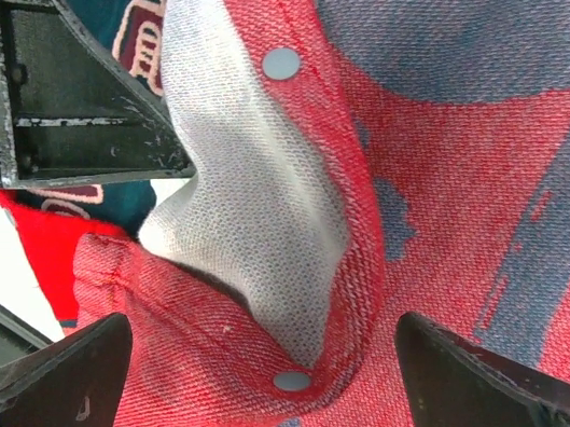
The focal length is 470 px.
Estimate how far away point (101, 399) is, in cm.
12.3
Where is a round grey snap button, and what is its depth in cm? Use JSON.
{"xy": [281, 64], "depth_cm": 14.8}
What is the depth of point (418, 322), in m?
0.129
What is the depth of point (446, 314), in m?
0.165
